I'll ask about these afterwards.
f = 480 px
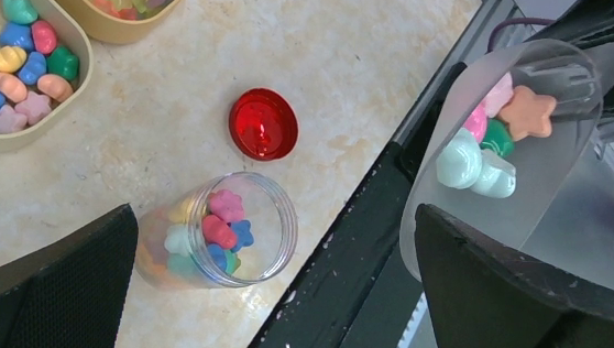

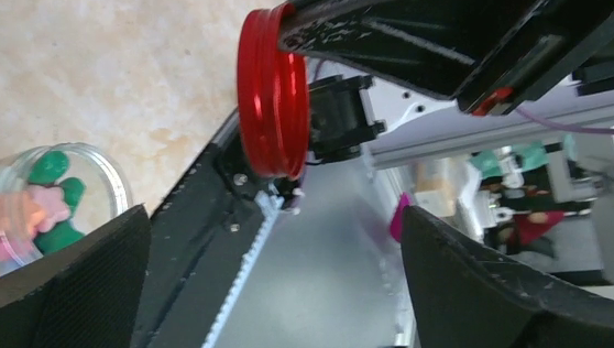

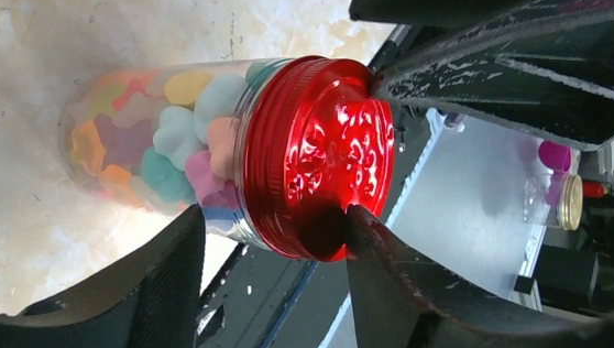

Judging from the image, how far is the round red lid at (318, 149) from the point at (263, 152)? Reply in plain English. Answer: Estimated: 0.016 m.
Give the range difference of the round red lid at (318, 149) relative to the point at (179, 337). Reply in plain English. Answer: The gap is 0.029 m.
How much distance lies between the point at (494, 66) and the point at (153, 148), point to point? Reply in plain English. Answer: Roughly 0.111 m in a straight line.
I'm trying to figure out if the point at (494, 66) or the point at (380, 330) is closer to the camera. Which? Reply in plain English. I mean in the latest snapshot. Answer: I'd say the point at (380, 330).
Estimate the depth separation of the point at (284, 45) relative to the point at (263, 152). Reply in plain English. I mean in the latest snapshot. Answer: Estimated 0.173 m.
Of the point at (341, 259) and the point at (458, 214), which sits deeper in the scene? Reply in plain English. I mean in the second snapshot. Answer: The point at (458, 214), by depth.
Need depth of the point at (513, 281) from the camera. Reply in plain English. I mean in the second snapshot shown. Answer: That's 0.091 m.
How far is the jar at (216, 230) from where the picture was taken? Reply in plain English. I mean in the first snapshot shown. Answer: Looks like 0.285 m.
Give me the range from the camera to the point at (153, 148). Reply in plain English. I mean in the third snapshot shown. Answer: Its depth is about 0.157 m.
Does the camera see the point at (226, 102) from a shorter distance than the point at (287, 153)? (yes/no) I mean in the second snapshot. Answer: no
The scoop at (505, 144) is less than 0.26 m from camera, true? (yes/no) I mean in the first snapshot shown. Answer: yes
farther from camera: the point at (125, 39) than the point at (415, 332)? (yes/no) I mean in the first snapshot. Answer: no
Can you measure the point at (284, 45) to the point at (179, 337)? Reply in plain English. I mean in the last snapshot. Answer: Looks like 0.230 m.
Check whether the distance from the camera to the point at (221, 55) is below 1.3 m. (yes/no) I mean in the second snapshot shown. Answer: yes
